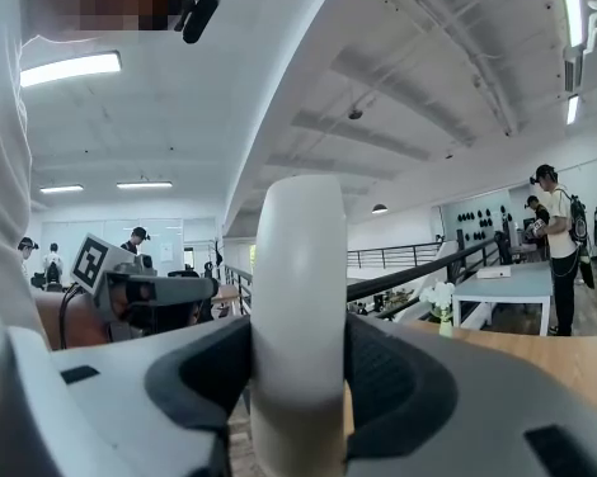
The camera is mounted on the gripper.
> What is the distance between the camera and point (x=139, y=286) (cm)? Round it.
18
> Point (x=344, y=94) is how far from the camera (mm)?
2638
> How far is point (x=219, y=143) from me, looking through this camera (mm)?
3637
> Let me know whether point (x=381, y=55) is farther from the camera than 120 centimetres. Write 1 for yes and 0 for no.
1
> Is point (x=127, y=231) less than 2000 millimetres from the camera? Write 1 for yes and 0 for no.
0
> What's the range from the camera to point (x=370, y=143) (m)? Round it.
4.11
